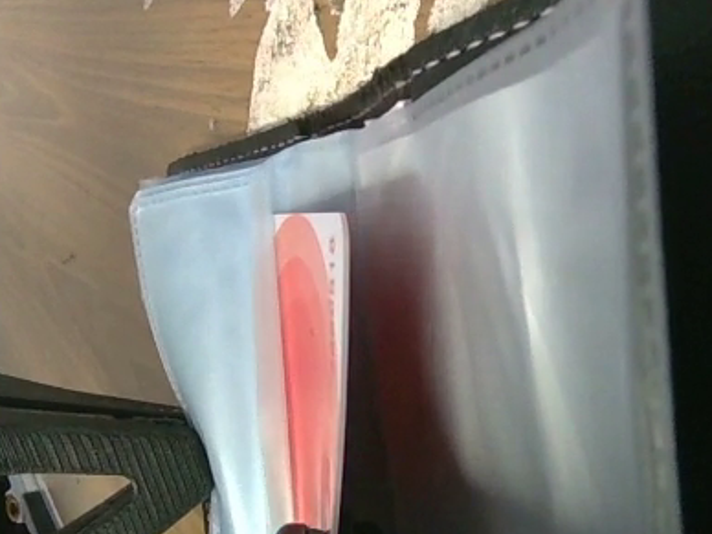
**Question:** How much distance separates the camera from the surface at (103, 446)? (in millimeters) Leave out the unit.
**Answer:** 135

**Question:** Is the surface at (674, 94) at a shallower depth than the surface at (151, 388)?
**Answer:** Yes

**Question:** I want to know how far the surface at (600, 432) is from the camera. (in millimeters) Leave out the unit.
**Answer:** 70

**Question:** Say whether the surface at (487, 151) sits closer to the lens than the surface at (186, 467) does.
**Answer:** Yes

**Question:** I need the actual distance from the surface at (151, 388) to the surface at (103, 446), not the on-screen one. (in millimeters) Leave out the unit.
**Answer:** 70

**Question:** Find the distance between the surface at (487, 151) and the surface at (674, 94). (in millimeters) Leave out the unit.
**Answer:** 19

